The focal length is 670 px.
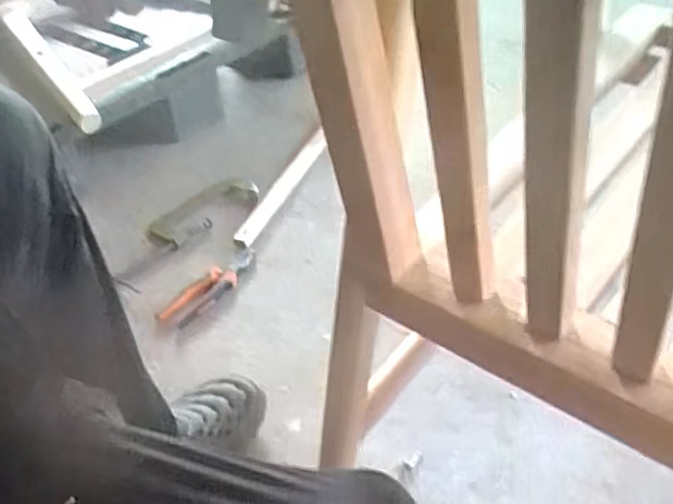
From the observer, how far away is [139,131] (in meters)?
1.198

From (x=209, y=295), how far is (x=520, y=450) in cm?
50.2

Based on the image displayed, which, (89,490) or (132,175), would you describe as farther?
(132,175)

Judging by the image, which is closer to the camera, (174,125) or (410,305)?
(410,305)

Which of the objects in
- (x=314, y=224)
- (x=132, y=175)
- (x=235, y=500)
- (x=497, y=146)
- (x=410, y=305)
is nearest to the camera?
(x=235, y=500)

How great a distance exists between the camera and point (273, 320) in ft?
3.248

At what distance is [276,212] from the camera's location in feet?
3.683

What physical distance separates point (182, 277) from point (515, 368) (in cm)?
66.8

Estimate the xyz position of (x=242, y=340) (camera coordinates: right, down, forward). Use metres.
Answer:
(-0.135, 0.128, 0.969)

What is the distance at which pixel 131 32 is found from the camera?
1.331 m

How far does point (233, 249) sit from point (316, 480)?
1.944 ft

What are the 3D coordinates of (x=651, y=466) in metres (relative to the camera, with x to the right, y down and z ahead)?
(0.351, 0.239, 0.737)

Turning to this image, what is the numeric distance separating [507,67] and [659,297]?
10.76 inches

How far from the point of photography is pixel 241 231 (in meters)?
1.088

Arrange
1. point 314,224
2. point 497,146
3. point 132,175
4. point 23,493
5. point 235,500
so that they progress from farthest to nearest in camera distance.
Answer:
point 132,175, point 314,224, point 497,146, point 235,500, point 23,493

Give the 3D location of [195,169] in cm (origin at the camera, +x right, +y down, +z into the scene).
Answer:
(-25.4, -14.7, 120.4)

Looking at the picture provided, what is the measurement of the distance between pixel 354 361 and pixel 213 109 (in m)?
0.689

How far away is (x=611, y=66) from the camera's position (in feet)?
2.262

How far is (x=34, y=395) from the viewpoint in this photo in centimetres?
46.9

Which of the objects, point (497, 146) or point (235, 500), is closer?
point (235, 500)

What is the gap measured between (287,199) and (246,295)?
0.597 feet

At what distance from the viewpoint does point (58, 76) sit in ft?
3.749

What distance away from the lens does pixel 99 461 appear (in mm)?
466
